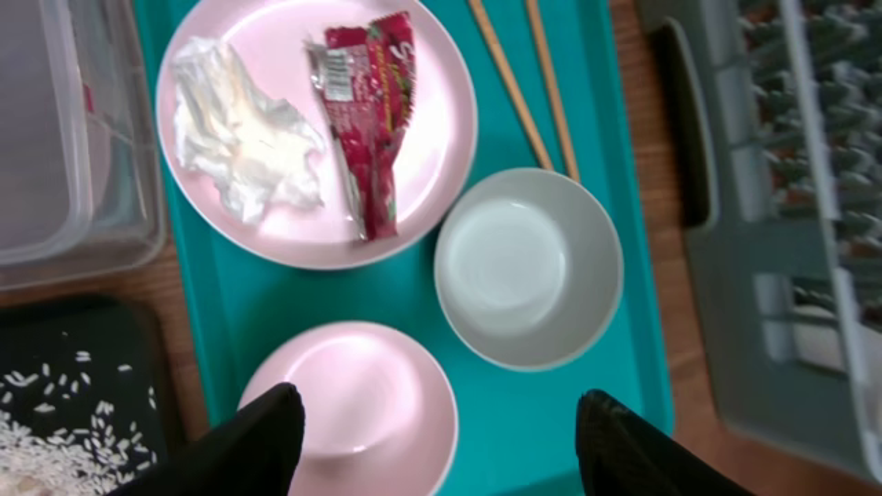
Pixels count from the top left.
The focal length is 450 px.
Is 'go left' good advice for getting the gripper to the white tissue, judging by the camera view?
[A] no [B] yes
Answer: B
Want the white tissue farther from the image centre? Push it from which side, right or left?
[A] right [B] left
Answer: A
